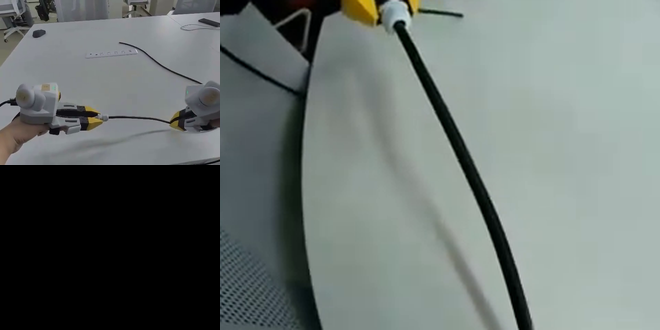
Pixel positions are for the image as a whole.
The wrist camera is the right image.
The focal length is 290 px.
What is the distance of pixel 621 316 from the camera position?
12.1 cm

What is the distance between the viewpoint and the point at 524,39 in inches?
13.63

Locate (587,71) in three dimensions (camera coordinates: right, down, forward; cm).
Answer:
(15.5, -11.0, 28.3)

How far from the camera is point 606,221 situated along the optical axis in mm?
162

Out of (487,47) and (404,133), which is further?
(487,47)

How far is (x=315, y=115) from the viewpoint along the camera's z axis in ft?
0.963

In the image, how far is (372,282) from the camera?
0.534 feet

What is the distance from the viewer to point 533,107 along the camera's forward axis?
247mm

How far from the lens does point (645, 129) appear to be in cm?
21.4

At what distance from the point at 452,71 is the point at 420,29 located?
0.486 ft

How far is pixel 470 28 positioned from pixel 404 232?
31.7cm

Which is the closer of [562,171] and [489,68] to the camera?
[562,171]

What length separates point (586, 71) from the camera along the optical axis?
0.927ft

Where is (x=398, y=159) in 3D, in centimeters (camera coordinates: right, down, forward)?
(-3.2, -0.5, 22.6)

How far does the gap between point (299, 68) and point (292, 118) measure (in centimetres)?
11.7

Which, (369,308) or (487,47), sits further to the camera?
(487,47)

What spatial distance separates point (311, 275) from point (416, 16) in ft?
1.405

